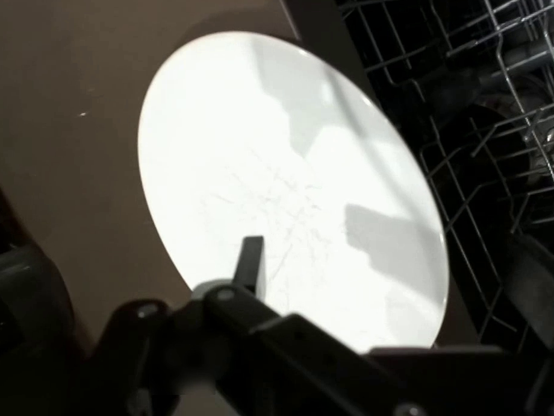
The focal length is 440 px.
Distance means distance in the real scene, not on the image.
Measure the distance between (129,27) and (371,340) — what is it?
8.76 inches

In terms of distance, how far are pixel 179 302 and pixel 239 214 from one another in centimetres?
15.0

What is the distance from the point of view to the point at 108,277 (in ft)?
1.46

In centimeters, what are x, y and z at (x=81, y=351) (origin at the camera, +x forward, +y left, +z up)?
(61.2, 26.2, -19.4)

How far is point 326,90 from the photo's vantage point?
7.08 inches

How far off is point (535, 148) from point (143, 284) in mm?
401

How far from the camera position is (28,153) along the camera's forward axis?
0.44 metres

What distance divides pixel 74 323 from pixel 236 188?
0.43m

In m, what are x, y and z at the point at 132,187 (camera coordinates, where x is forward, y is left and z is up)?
(0.340, 0.108, 0.015)

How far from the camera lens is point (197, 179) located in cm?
26.2

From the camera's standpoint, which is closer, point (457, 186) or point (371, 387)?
point (371, 387)

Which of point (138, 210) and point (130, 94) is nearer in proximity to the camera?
point (130, 94)

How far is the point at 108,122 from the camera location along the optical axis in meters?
0.32

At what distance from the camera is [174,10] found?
0.763ft

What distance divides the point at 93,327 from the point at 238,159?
0.41 meters

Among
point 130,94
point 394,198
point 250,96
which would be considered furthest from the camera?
point 130,94

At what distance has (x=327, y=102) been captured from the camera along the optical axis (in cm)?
18.2

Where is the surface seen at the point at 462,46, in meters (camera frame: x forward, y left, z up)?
(0.401, -0.172, 0.150)

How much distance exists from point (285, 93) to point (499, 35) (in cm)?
32.2

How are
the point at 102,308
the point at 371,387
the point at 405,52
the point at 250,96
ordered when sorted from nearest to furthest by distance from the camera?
the point at 371,387
the point at 250,96
the point at 405,52
the point at 102,308

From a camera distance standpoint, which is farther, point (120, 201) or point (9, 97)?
point (9, 97)

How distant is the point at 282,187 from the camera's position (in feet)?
0.73

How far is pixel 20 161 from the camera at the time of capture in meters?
0.46
